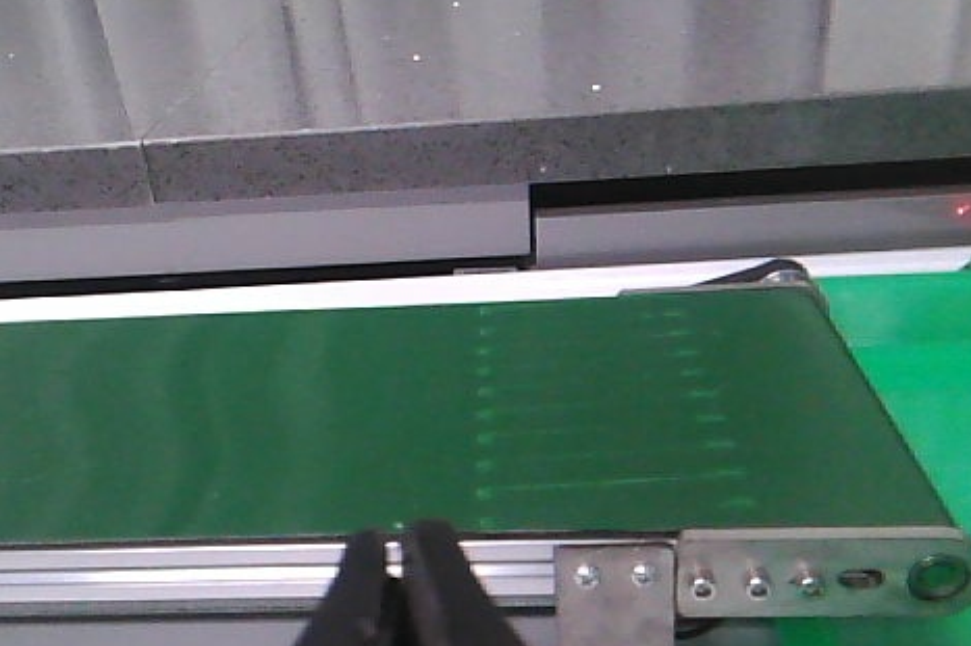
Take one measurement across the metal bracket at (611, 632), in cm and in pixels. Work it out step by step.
True size ≈ 3.2 cm
Opposite edges: (560, 632), (672, 632)
Size in the image = 672 - 560 = 112 px
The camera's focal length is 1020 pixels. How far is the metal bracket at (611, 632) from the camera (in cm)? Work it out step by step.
Distance = focal length * true size / size in the image = 1020 * 3.2 / 112 = 29.1 cm
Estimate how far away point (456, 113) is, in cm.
58.5
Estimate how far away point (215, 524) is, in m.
0.311
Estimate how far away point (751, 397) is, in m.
0.345
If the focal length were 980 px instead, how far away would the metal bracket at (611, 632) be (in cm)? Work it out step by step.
Distance = focal length * true size / size in the image = 980 * 3.2 / 112 = 28.0 cm
